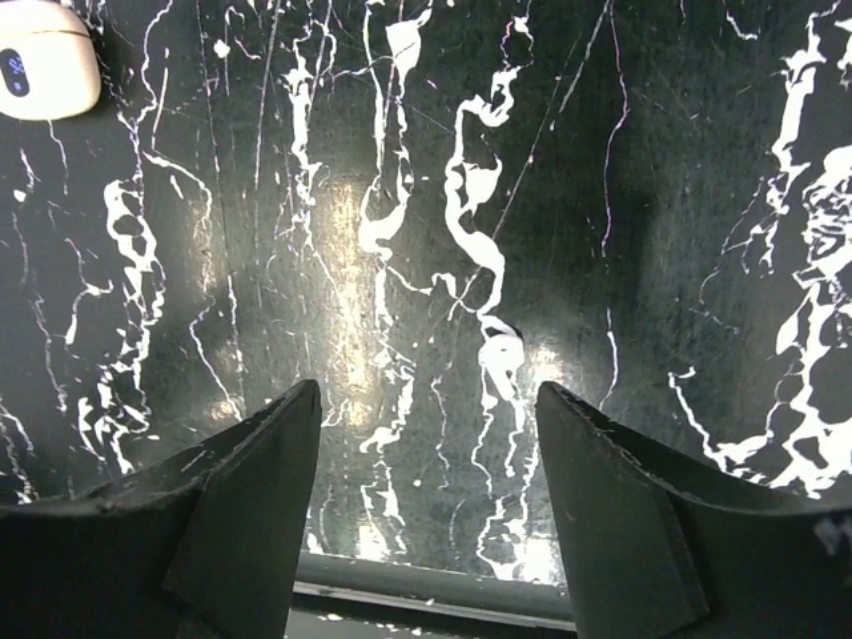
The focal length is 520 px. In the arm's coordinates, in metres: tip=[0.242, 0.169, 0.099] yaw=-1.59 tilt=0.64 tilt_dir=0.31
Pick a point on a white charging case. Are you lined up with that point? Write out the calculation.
White charging case: pixel (48, 65)
Going straight down, the gripper lands at: (474, 317)
Error right in the image ~ -0.177 m
Error up in the image ~ 0.107 m
Image right, in the arm's axes = (cos(yaw), sin(yaw)) = (cos(-1.59), sin(-1.59)) = (-0.019, -1.000)
Image up, in the arm's axes = (-sin(yaw), cos(yaw)) = (1.000, -0.019)
Move = error right * image right + error up * image up = -0.177 * (-0.019, -1.000) + 0.107 * (1.000, -0.019) = (0.110, 0.175) m
New position = tip + move = (0.242, 0.169) + (0.110, 0.175) = (0.352, 0.344) m
Distance to move = sqrt(0.110**2 + 0.175**2) = 0.207 m
Lined up (within 0.02 m)? 0.207 >= 0.02, so no
